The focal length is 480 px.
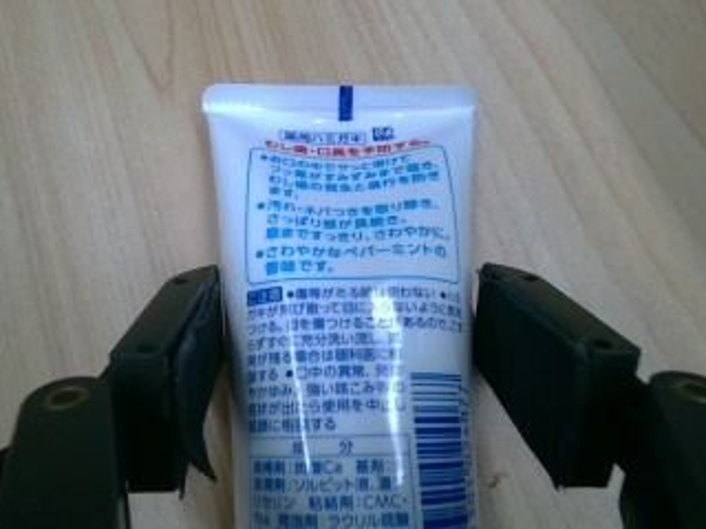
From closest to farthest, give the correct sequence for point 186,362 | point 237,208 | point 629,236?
1. point 186,362
2. point 237,208
3. point 629,236

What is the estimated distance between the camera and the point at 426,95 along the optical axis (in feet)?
0.370

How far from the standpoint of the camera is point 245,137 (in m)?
0.105

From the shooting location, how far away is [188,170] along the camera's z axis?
112 millimetres

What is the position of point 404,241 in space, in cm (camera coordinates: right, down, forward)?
(1.0, -0.4, 9.2)

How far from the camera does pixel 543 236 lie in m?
0.116

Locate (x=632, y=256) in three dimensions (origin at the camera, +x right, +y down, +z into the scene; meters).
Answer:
(0.064, -0.002, 0.117)

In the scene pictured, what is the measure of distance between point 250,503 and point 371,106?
8.5 centimetres

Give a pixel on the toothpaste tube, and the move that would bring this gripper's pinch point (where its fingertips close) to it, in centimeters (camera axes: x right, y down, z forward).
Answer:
[345, 320], offset (0.0, 0.3, -2.9)

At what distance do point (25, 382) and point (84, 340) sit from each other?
0.62 inches

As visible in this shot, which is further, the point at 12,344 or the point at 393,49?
the point at 393,49

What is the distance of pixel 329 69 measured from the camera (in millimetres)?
120

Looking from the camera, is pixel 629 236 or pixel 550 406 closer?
pixel 550 406

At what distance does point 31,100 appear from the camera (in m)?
0.113

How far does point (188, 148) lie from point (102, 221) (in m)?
0.027

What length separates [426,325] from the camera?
86mm

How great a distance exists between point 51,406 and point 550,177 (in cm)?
11.2

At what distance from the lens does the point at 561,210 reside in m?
0.118
